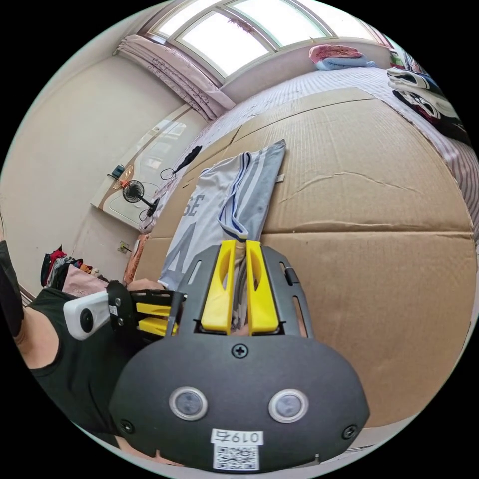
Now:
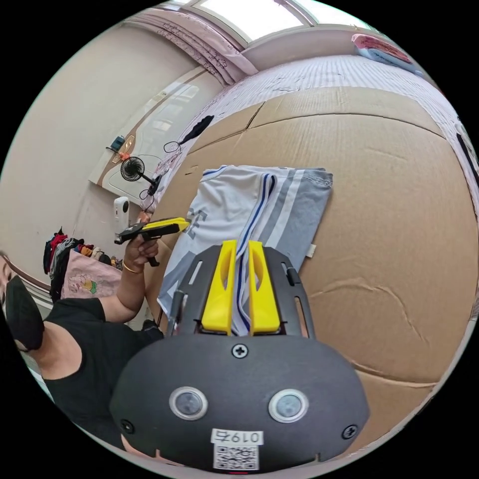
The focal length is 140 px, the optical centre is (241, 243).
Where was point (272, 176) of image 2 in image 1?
[247, 153]
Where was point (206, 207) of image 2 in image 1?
[204, 191]
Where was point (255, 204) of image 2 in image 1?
[238, 172]
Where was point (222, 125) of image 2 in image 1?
[210, 148]
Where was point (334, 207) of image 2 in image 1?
[290, 155]
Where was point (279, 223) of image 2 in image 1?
[257, 173]
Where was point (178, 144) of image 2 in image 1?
[173, 172]
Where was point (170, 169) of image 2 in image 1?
[167, 191]
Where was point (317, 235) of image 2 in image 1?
[282, 170]
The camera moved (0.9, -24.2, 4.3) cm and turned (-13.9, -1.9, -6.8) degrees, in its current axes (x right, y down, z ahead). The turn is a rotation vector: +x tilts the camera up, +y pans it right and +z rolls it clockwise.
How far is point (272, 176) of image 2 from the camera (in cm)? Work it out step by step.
Match in image 1: (247, 153)
Lens distortion: too large to triangulate
Depth by eye ≈ 29.3 cm
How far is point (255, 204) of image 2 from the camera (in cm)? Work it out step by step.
Match in image 1: (238, 172)
Lens distortion: too large to triangulate
Depth by eye ≈ 31.7 cm
